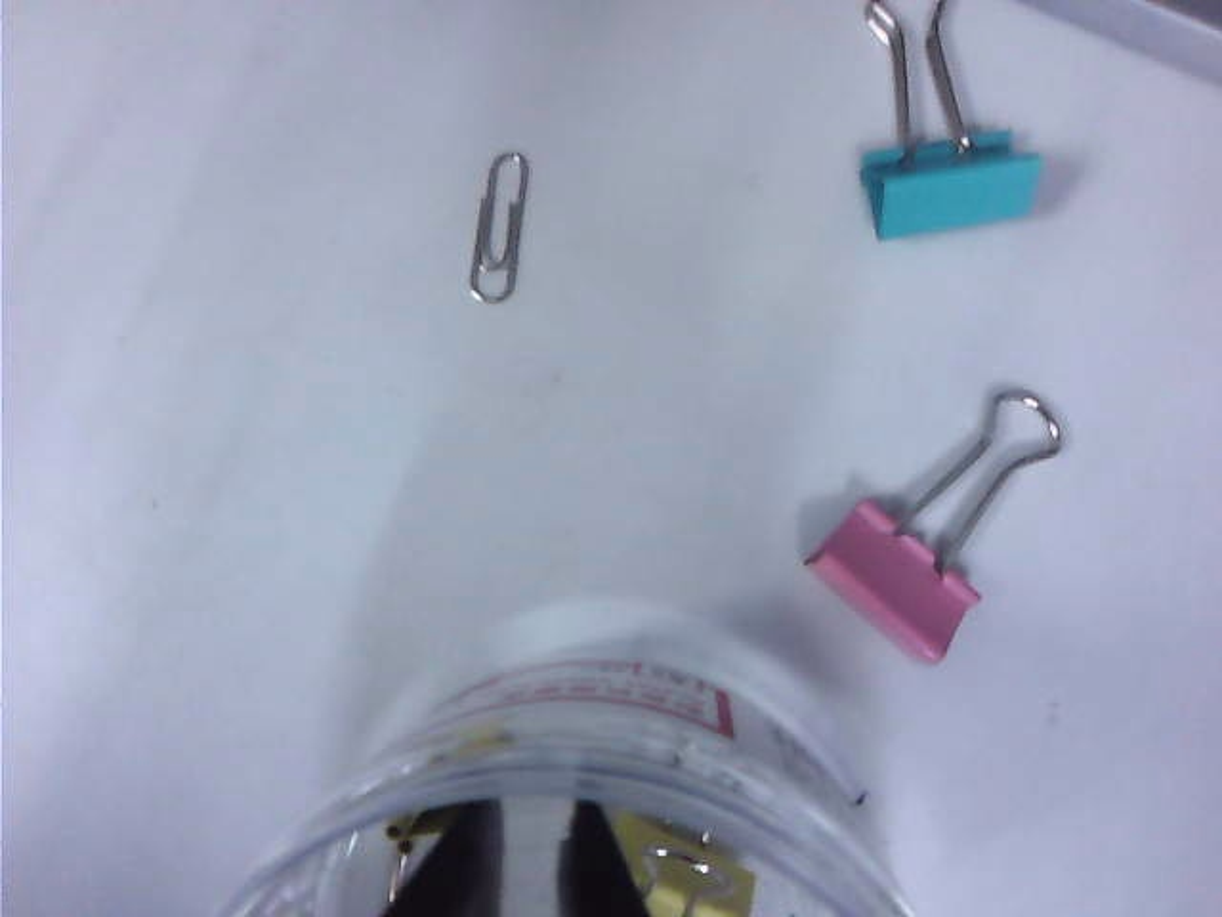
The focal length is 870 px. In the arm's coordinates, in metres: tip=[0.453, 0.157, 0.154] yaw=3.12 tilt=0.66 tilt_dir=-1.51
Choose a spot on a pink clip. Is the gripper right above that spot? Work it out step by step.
Pink clip: pixel (898, 575)
Going straight down, the gripper lands at: (594, 706)
Offset right in the image ≈ 0.051 m
Offset up in the image ≈ 0.023 m
Image right, in the arm's axes = (cos(yaw), sin(yaw)) = (cos(3.12), sin(3.12)) = (-1.000, 0.022)
Image up, in the arm's axes = (-sin(yaw), cos(yaw)) = (-0.022, -1.000)
Move = offset right × image right + offset up × image up = 0.051 × (-1.000, 0.022) + 0.023 × (-0.022, -1.000) = (-0.052, -0.022) m
Goal = tip + move = (0.453, 0.157) + (-0.052, -0.022) = (0.401, 0.135) m
Length of the move = √((-0.052)² + (-0.022)²) = 0.056 m
Lined up (within 0.02 m)? 0.056 ≥ 0.02, so no
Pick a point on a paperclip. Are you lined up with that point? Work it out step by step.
Paperclip: pixel (501, 230)
Going straight down, the gripper lands at: (594, 706)
Offset right in the image ≈ -0.021 m
Offset up in the image ≈ 0.086 m
Image right, in the arm's axes = (cos(yaw), sin(yaw)) = (cos(3.12), sin(3.12)) = (-1.000, 0.022)
Image up, in the arm's axes = (-sin(yaw), cos(yaw)) = (-0.022, -1.000)
Move = offset right × image right + offset up × image up = -0.021 × (-1.000, 0.022) + 0.086 × (-0.022, -1.000) = (0.019, -0.086) m
Goal = tip + move = (0.453, 0.157) + (0.019, -0.086) = (0.472, 0.071) m
Length of the move = √(0.019² + (-0.086)²) = 0.088 m
Lined up (within 0.02 m)? 0.088 ≥ 0.02, so no
